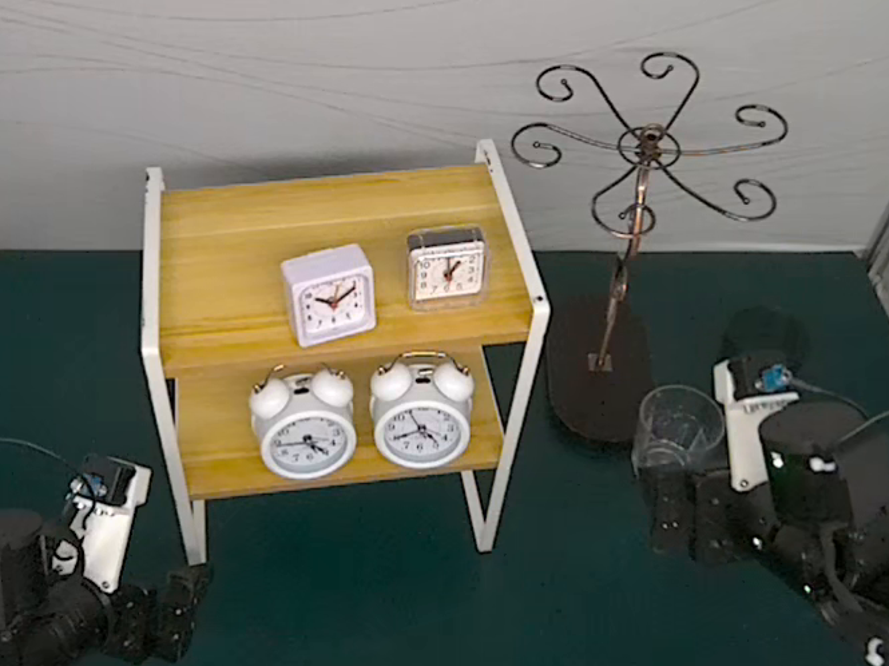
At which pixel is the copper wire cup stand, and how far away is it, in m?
(599, 345), 1.092 m
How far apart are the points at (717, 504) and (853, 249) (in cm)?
75.3
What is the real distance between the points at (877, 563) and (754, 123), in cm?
47.9
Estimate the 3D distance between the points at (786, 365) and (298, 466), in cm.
39.1
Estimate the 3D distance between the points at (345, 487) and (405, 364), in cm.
12.2
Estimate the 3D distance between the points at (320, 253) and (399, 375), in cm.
14.7
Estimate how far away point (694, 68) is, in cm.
94.3
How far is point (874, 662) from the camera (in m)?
0.53
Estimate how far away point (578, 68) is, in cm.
93.8
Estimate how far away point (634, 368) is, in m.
1.10
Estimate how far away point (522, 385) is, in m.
0.77
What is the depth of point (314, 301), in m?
0.70
